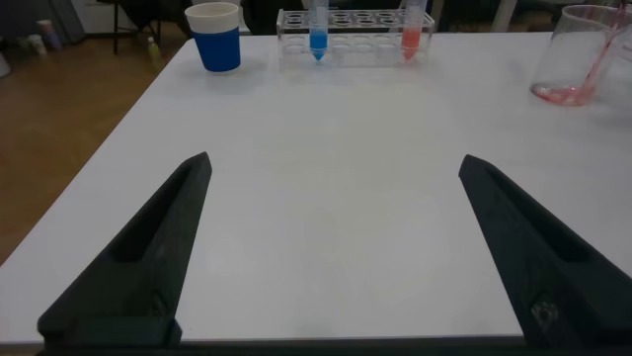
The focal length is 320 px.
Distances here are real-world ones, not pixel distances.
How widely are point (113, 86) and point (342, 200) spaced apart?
7.435 feet

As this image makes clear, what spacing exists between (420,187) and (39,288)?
333mm

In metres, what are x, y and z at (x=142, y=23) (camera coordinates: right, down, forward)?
(-1.357, -1.241, 2.552)

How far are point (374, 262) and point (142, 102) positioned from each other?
15.06 inches

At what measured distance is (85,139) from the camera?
63.85 inches

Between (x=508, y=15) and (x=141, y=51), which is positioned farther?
(x=141, y=51)

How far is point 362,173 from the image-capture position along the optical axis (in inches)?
13.05

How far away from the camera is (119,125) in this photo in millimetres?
402

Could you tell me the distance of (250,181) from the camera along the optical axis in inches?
12.77

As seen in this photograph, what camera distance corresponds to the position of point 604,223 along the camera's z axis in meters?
0.28

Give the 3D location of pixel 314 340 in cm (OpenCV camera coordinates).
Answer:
(0.3, 10.9, 21.1)

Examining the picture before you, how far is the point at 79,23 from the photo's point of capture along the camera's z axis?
8.660ft

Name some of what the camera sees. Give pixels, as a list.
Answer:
- beaker [578,49]

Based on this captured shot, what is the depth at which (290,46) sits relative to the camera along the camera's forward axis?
54.9 centimetres

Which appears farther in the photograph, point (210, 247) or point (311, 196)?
point (311, 196)

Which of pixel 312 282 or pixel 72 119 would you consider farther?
pixel 72 119

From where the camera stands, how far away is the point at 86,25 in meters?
2.67

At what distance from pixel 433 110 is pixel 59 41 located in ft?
10.55
